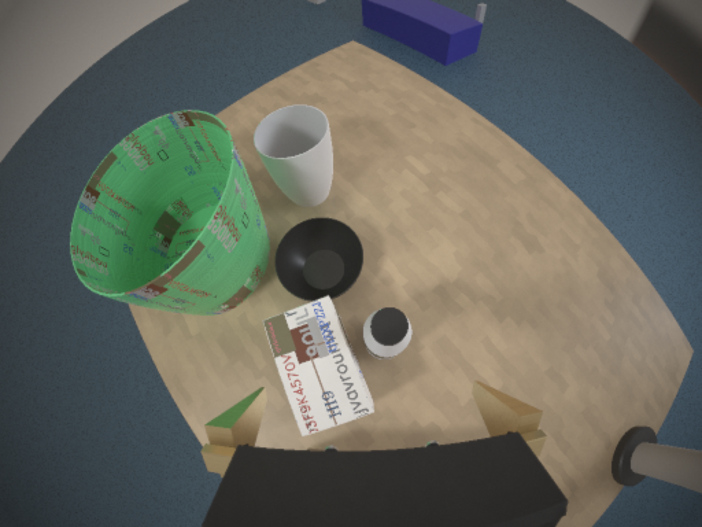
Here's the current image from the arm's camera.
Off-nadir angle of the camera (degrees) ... 21
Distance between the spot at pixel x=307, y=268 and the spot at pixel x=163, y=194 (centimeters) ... 22.7
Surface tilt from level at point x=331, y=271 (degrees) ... 0
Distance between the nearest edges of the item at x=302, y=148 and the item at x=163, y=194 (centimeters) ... 2.0
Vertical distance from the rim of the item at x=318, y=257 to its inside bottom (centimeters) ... 3.9
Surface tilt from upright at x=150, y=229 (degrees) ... 8
